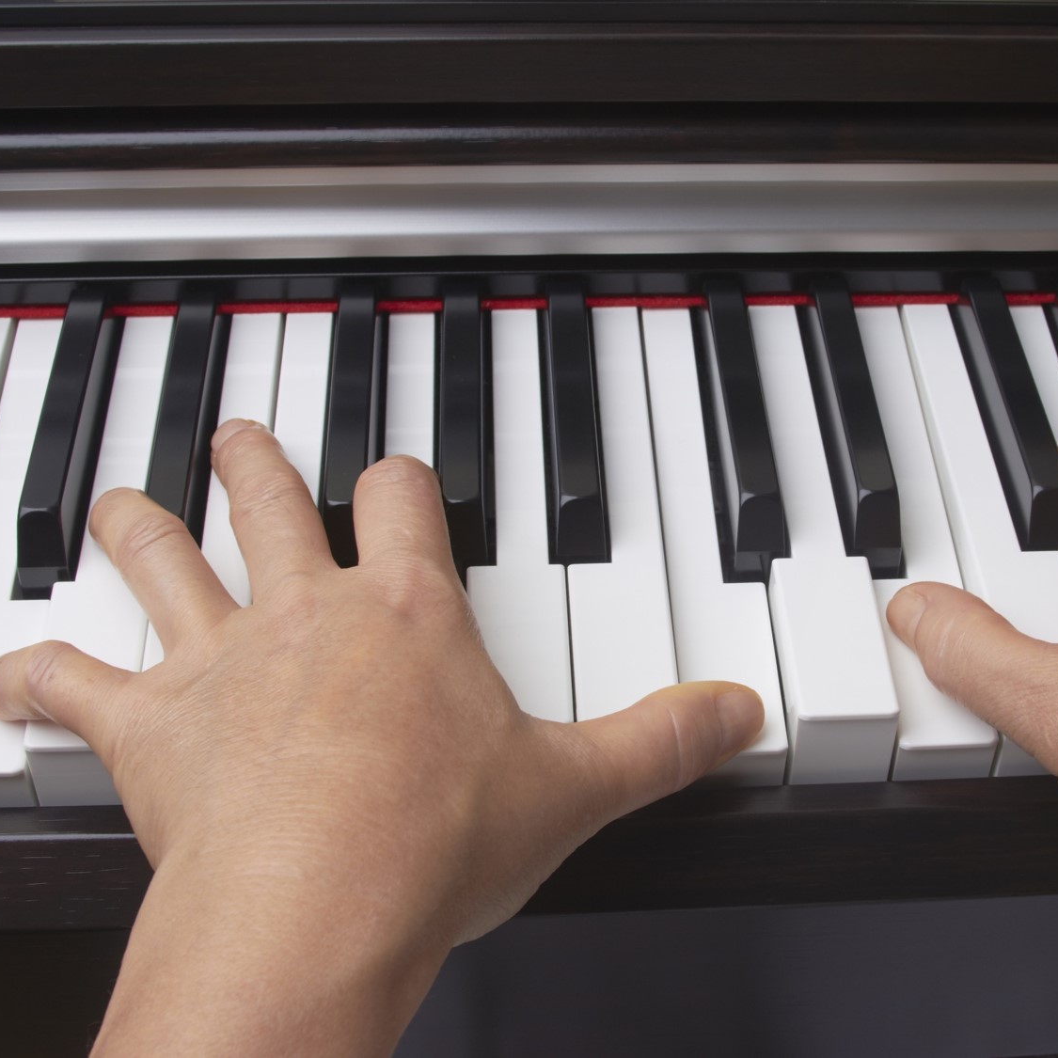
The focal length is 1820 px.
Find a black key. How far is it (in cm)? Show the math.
Position in the image: (66, 448)
Edges: (35, 597), (97, 292)
Apparent size = √((97 − 35)² + (597 − 292)²) = 311 px
True size ≈ 9.0 cm
Depth = focal length × true size / apparent size = 1820 × 9.0 / 311 = 52.7 cm
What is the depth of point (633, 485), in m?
0.534
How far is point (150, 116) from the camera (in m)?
0.553
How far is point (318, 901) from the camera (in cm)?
41.9
